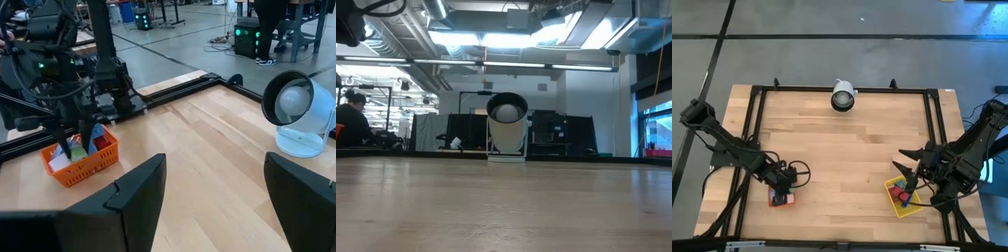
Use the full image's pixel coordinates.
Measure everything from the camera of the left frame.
* **the white round desk fan at pixel x=299, y=114 along-axis offset from the gripper tips:** 12.8 inches.
* **lateral correction for the white round desk fan at pixel x=299, y=114:** Right.
